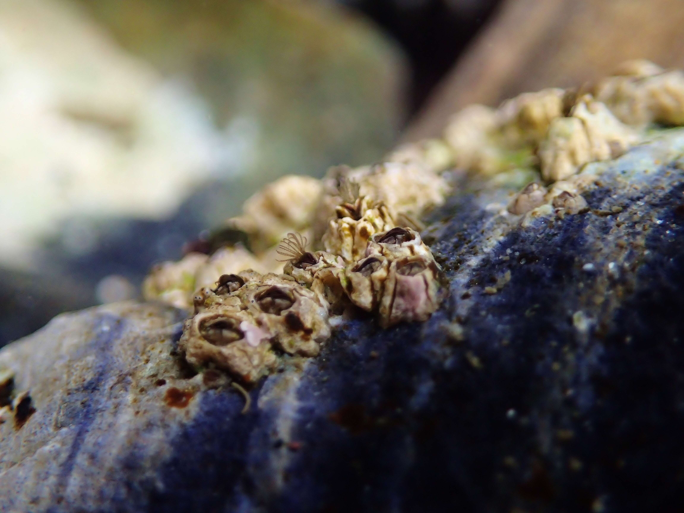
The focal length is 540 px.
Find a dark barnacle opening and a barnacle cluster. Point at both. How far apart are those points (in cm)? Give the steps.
Dark barnacle opening: pixel (221, 331), depth ≈ 3.4 cm
Barnacle cluster: pixel (307, 272), depth ≈ 3.8 cm
Difference in the image plane ≈ 0.6 cm
Depth difference = 3.8 - 3.4 = 0.4 cm
Straight-line distance = √(difference in the image plane² + depth difference²) = √(0.6² + 0.4²) = 0.7 cm
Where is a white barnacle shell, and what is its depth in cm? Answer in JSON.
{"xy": [228, 342], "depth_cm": 3.4}
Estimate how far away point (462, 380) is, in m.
0.031
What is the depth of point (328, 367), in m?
0.034
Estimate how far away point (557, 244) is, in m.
0.036
